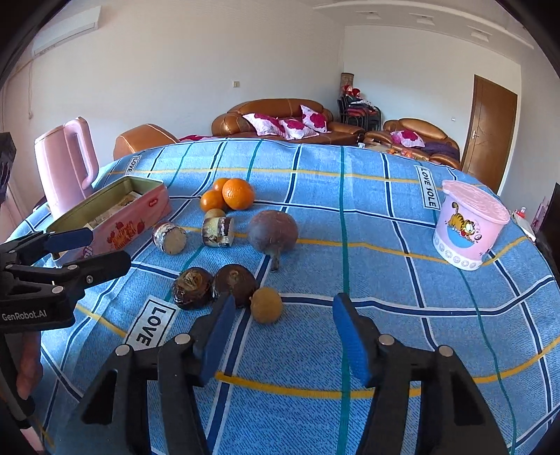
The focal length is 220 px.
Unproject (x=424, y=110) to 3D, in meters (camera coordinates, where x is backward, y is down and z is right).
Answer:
(-2.621, -2.290, 2.482)

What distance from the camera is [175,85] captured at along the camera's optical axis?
1.67 metres

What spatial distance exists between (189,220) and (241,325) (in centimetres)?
17.8

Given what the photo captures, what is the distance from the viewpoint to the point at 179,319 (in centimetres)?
15.8

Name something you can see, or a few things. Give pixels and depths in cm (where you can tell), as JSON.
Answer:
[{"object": "lidded pink cartoon tub", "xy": [469, 224]}, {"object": "big purple round fruit", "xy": [272, 230], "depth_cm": 19.5}, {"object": "pink kettle", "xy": [66, 160]}]

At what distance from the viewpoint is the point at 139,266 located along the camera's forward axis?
0.647ft

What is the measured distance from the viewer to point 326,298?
0.17 m

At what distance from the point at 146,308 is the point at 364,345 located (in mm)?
179

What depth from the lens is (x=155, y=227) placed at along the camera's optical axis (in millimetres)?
211

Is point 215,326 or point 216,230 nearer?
point 215,326

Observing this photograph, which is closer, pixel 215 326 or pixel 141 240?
pixel 215 326

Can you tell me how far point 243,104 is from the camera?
2246 millimetres

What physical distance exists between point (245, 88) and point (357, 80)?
245.2 centimetres

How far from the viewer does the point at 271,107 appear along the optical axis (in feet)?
7.92

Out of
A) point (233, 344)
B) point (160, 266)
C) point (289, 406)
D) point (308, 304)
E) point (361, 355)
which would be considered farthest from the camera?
point (160, 266)

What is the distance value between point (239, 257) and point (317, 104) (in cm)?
354.5

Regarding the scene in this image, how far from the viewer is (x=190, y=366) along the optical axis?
63mm

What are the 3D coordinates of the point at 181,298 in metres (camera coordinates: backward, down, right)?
(-0.157, 0.047, -0.082)
